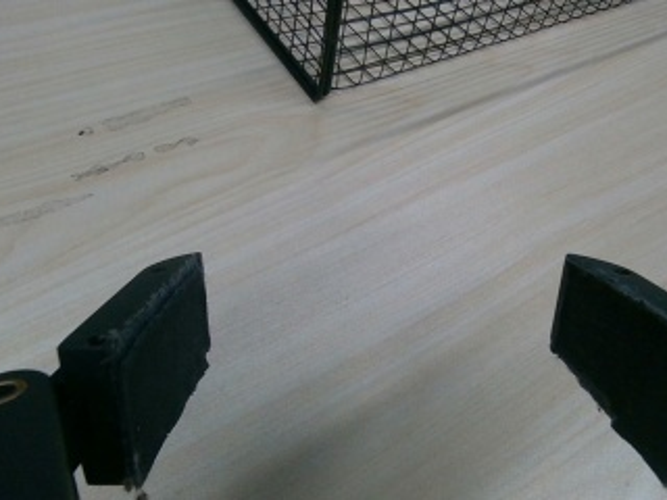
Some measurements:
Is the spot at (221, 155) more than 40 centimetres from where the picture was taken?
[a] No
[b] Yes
[a] No
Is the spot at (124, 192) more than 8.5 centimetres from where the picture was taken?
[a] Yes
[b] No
[a] Yes
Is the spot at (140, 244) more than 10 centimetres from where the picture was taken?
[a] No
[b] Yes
[b] Yes
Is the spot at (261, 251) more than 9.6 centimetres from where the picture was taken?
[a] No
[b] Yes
[b] Yes
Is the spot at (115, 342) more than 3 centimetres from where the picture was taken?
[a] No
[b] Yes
[b] Yes
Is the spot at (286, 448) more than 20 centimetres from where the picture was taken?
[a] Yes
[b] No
[b] No
